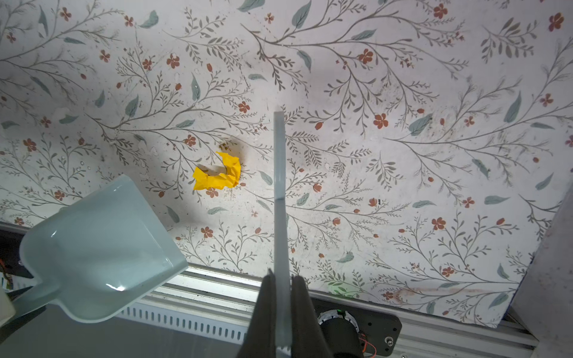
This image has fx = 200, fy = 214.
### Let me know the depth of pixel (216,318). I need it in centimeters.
Approx. 34.4 centimeters.

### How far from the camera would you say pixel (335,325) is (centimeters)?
Approx. 29.2 centimeters.

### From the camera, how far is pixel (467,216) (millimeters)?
Approx. 280 millimeters.

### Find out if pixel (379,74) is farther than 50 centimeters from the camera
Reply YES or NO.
NO.

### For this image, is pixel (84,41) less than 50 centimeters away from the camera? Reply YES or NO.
YES.

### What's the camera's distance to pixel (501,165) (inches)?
Approx. 10.3 inches.

